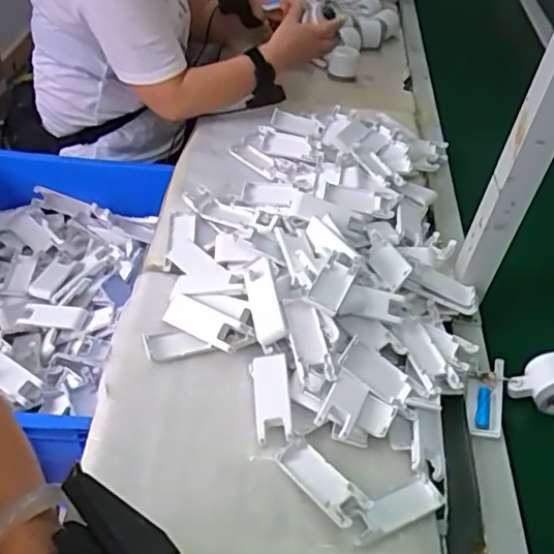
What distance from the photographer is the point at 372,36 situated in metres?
1.26

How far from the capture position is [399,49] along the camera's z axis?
4.322ft

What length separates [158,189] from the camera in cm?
103.2

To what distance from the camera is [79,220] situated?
41.39 inches

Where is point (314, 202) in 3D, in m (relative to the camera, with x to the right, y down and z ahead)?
(0.050, -0.100, 0.789)

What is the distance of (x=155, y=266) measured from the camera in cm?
78.3

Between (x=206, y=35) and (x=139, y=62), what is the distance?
0.29 meters

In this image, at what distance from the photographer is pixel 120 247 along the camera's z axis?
3.331 ft

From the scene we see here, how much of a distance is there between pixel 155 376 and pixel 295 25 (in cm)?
66.8

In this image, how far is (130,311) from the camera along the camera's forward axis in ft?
2.40

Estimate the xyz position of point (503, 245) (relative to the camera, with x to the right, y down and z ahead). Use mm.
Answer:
(274, -38, 716)

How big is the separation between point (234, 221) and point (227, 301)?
0.15m

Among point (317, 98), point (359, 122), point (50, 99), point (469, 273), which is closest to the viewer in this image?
point (469, 273)

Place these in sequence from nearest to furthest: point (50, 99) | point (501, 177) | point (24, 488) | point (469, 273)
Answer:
1. point (24, 488)
2. point (501, 177)
3. point (469, 273)
4. point (50, 99)

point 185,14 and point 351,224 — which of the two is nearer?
point 351,224

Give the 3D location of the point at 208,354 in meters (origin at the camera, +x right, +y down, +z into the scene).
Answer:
(-0.080, 0.089, 0.689)

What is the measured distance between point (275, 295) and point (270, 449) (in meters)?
0.17

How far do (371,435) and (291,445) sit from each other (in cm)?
8.6

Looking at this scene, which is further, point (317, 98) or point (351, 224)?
point (317, 98)

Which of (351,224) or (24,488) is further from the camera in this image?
(351,224)

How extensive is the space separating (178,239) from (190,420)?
0.863 feet

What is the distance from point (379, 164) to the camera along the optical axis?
898 mm

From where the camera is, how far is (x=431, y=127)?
3.543ft
